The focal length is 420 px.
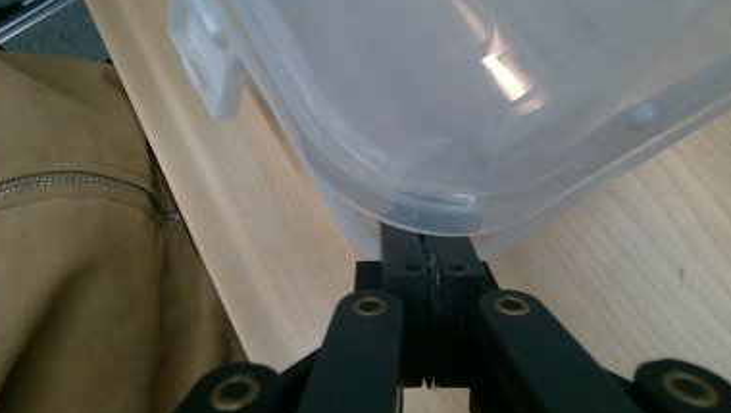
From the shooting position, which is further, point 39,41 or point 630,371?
point 39,41

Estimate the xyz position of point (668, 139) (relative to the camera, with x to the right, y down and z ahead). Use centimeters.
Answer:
(16.4, -3.7, 21.9)

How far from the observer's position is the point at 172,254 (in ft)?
0.886

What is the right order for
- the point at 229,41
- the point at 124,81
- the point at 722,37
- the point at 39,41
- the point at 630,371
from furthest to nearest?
the point at 39,41 > the point at 124,81 > the point at 722,37 > the point at 630,371 > the point at 229,41

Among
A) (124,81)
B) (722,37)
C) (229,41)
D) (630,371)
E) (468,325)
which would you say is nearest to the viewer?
(468,325)

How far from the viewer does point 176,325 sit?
9.85 inches

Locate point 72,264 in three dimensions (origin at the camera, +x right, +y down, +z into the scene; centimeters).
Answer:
(-13.8, 2.7, 20.1)

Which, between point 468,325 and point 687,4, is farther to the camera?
point 687,4

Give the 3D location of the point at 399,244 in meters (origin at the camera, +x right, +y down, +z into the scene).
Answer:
(0.008, 0.009, 0.093)

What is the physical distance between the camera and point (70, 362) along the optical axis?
7.77 inches

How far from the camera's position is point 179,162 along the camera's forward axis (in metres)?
0.270

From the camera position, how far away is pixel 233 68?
0.183 meters

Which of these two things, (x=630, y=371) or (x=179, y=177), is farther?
(x=179, y=177)

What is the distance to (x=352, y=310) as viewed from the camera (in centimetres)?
7.0

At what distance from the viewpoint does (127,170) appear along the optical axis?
0.251m

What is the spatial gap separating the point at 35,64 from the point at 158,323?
0.678 ft

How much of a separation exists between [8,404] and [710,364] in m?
0.318

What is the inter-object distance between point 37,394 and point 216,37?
0.175m

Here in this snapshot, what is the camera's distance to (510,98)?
0.222 m

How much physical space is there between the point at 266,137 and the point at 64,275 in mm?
126

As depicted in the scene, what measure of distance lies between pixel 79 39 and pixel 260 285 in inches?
46.36

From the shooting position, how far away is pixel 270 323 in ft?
0.771

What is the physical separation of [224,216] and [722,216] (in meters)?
0.274
